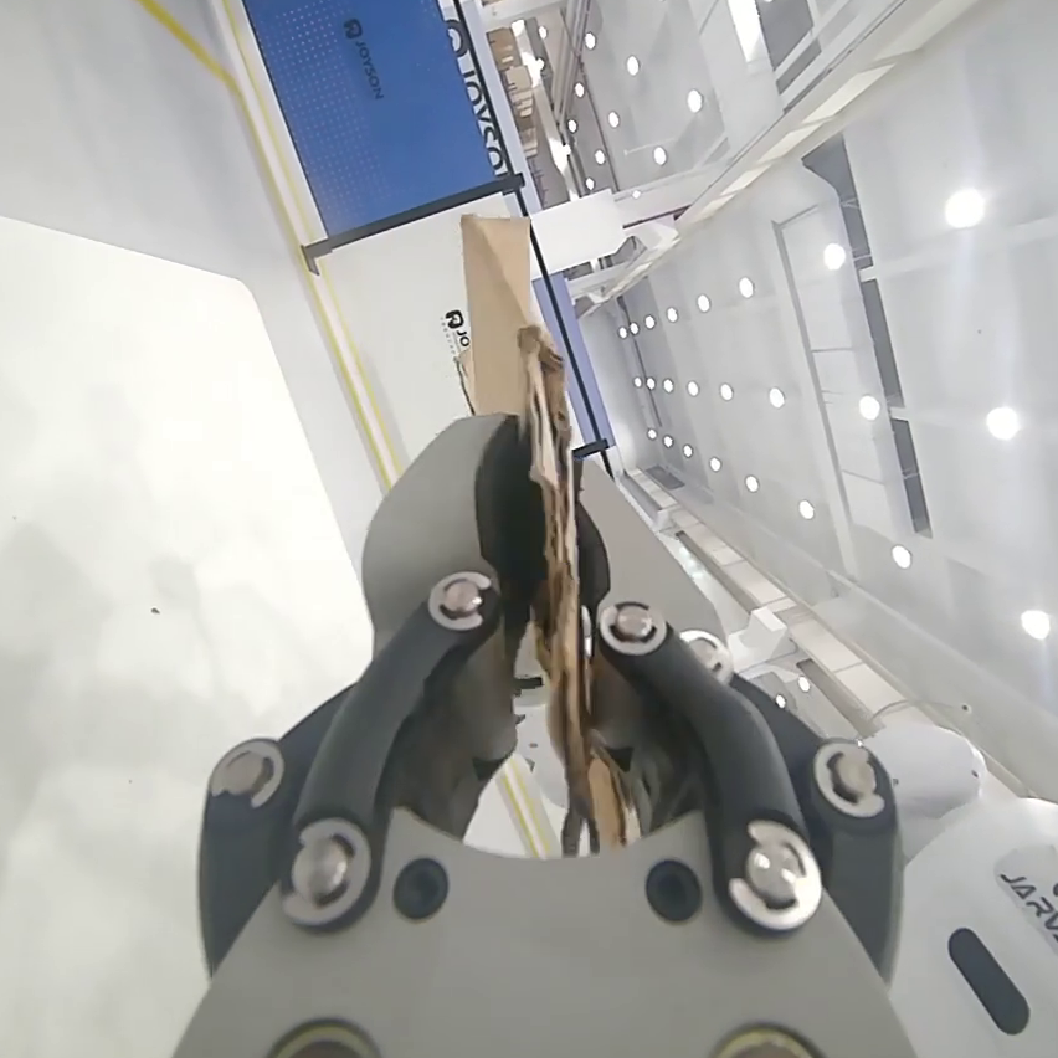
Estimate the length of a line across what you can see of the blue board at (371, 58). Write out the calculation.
Actual size ≈ 88.4 cm
Opposite edges: (276, 92), (447, 32)
Size in pixels = √((447 - 276)² + (92 - 32)²) = 181 px
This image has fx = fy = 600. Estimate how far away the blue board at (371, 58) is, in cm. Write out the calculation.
Distance from the camera = focal length · actual size / size in pixels = 600 · 88.4 / 181 = 293.0 cm
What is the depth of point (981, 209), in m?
3.851
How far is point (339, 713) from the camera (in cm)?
7.7
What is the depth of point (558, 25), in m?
6.526
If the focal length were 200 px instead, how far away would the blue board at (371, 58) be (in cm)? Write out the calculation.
Distance from the camera = focal length · actual size / size in pixels = 200 · 88.4 / 181 = 97.7 cm
